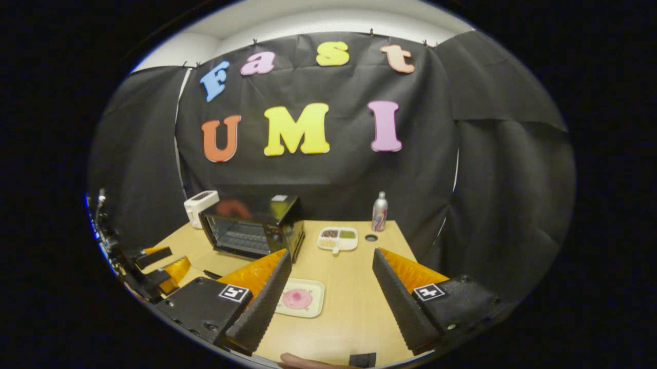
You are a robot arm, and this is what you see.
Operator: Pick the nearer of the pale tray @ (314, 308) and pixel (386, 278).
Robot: pixel (386, 278)
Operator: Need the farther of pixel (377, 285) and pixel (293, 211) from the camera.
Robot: pixel (293, 211)
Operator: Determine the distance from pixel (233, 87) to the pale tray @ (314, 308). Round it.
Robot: 48 in
